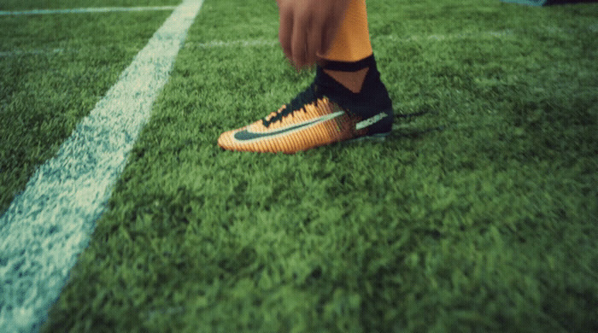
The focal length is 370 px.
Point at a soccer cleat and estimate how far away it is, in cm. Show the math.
Pixel: (317, 119)
Opposite edges: (218, 144), (389, 102)
Size in the image = √((389 − 218)² + (144 − 102)²) = 176 px
Real size ≈ 27.1 cm
Distance from the camera = focal length × real size / size in the image = 370 × 27.1 / 176 = 57.0 cm
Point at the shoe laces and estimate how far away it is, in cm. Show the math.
Pixel: (295, 105)
Opposite edges: (263, 124), (317, 90)
Size in the image = √((317 − 263)² + (124 − 90)²) = 64 px
Real size ≈ 10.3 cm
Distance from the camera = focal length × real size / size in the image = 370 × 10.3 / 64 = 59.5 cm
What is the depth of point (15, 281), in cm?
38.9
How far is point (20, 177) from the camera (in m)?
0.512
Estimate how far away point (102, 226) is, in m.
0.436
